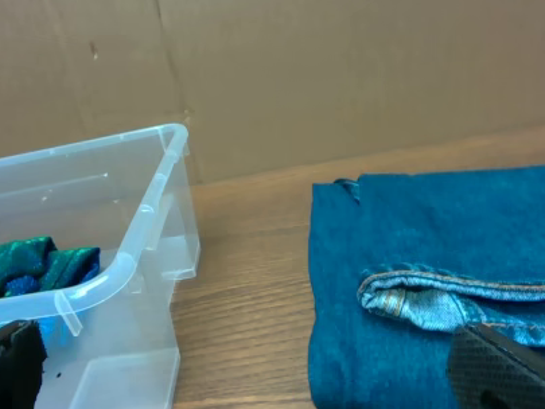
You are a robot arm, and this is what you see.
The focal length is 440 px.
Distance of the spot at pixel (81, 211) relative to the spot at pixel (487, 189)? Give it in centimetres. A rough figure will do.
Somewhere around 42 cm.
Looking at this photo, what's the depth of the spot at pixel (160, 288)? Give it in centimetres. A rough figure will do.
About 31 cm from the camera.
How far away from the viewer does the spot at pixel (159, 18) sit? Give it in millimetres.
Somewhere near 543 mm.
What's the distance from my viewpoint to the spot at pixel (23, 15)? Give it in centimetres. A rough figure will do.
It's roughly 53 cm from the lens.
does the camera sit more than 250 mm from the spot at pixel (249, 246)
Yes
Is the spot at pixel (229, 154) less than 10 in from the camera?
No
